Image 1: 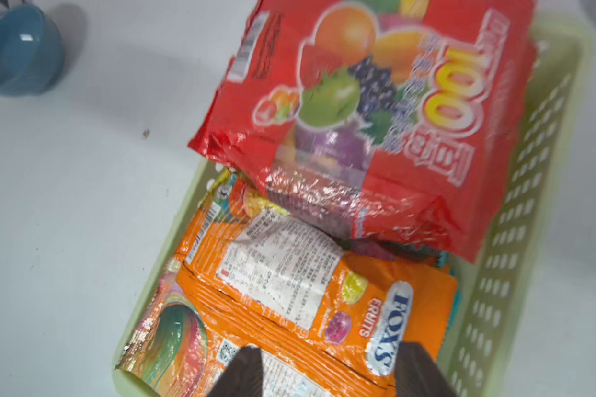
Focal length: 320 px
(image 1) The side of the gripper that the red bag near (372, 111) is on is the right.
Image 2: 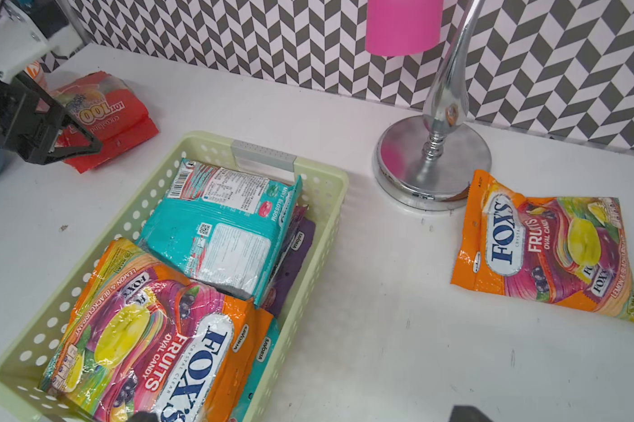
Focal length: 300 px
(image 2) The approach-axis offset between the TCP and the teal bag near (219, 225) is 9 in.
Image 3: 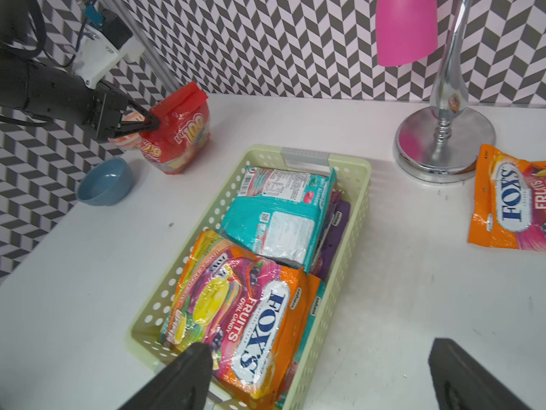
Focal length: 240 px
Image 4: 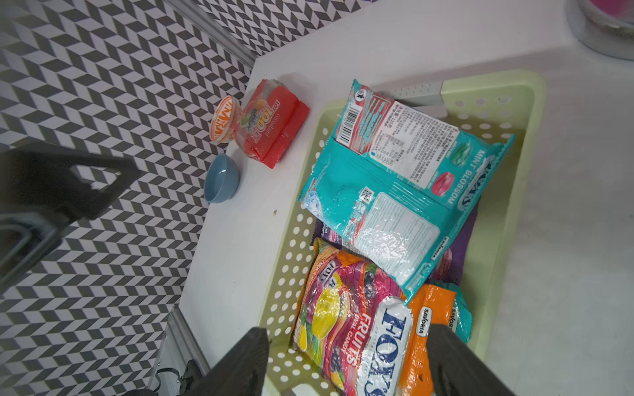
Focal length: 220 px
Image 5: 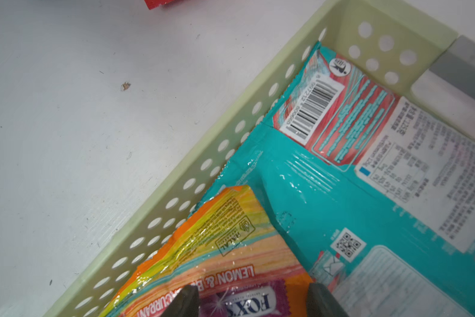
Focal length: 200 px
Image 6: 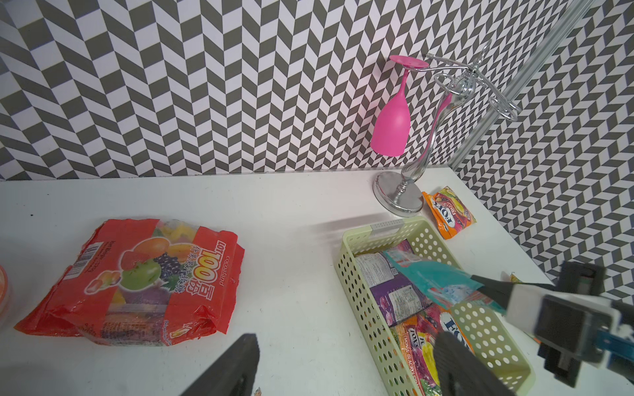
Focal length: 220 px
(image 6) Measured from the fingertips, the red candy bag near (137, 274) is 12 in away.
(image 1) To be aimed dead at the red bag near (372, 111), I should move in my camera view up.
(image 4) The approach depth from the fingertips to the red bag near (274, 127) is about 14 in.
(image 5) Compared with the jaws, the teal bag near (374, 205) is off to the right.
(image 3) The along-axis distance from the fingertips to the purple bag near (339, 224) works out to 10 in.
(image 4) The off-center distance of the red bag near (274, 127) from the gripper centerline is 4 in left.
